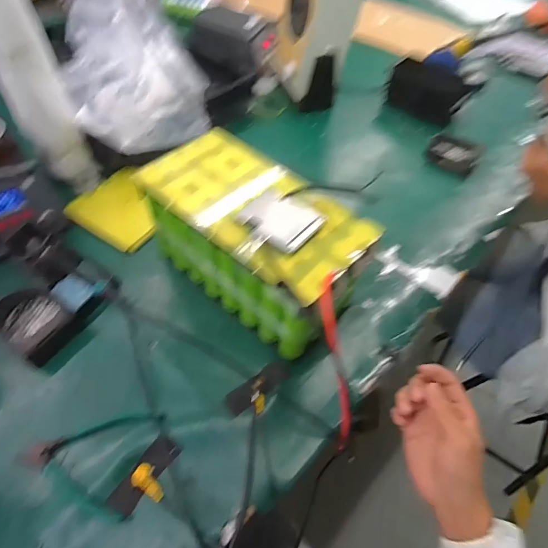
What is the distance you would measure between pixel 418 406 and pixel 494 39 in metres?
1.011

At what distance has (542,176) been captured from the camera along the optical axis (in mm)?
454

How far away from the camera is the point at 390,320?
1.669ft

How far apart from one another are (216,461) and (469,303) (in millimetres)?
625

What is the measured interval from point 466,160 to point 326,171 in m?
0.270

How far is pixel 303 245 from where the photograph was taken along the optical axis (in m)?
0.386

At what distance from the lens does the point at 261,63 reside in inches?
33.11

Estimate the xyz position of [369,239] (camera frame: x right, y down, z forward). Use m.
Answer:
(0.104, -0.037, 0.397)

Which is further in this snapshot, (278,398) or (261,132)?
(261,132)

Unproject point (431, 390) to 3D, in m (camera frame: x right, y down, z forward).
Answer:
(0.156, 0.116, 0.356)

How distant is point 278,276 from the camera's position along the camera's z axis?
1.191 ft

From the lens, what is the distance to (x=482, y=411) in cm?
99.7

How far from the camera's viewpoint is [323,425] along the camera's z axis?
40.6 centimetres

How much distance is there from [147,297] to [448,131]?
0.725 m

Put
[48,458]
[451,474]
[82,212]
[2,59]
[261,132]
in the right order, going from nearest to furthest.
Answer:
[451,474] → [48,458] → [2,59] → [82,212] → [261,132]

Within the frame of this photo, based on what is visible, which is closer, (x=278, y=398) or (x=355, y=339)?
(x=278, y=398)

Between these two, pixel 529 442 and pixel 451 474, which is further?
pixel 529 442

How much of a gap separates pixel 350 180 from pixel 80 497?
0.704 meters

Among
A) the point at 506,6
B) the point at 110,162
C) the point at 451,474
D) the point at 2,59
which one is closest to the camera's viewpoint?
the point at 451,474

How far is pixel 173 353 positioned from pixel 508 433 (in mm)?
1024

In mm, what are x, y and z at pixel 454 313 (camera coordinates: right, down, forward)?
(389, 86, 779)

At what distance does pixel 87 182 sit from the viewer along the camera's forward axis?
63.6 cm

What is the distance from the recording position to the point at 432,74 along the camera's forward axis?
79.2 cm
